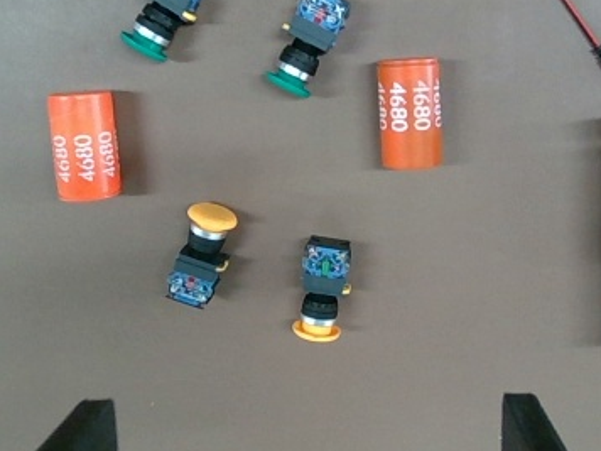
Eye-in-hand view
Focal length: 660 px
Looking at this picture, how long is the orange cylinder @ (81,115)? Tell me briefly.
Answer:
7.9cm.
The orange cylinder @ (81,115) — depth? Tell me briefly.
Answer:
That's 48.3cm.
